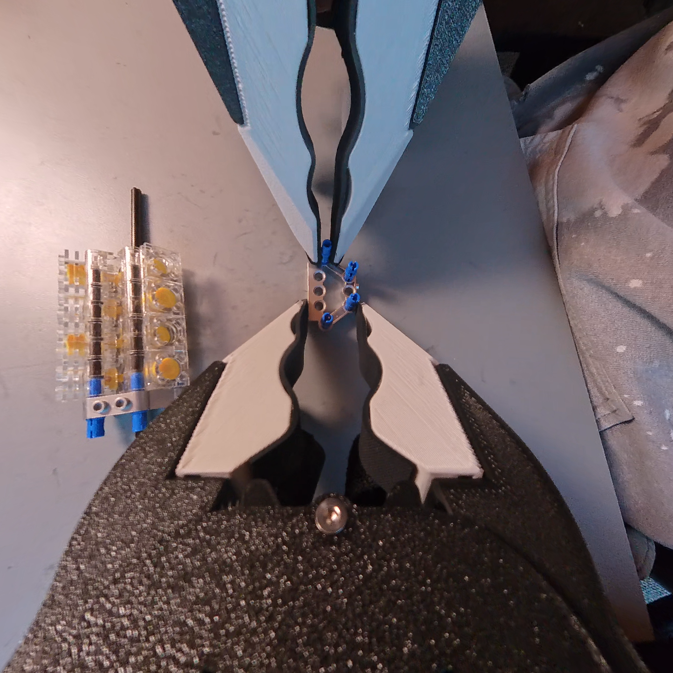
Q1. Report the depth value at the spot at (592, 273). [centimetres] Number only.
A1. 14.2

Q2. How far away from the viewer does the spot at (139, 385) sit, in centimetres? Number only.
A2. 11.8

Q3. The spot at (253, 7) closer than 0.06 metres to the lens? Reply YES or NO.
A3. NO

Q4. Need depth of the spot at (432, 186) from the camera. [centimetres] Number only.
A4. 17.5

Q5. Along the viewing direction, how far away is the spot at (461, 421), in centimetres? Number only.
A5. 7.5

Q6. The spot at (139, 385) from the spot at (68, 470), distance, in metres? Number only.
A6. 0.060

